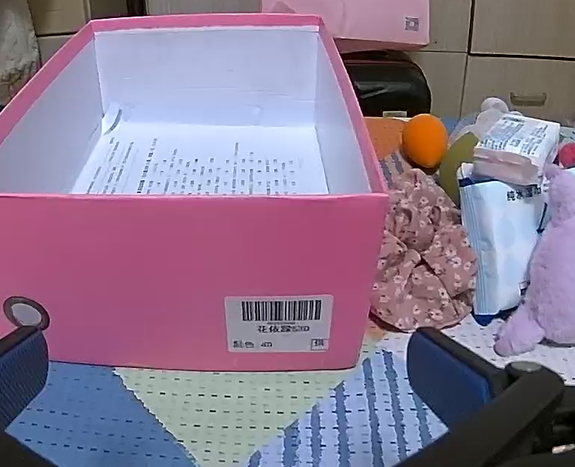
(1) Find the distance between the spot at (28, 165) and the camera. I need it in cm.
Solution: Around 32.9 centimetres
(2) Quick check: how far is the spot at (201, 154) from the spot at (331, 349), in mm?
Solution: Around 245 millimetres
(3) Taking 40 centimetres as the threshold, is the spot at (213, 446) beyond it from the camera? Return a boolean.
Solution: False
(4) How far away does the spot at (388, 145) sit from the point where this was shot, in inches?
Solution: Around 19.8 inches
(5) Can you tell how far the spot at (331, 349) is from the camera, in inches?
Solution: Around 11.0 inches
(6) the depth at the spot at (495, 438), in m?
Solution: Around 0.074 metres
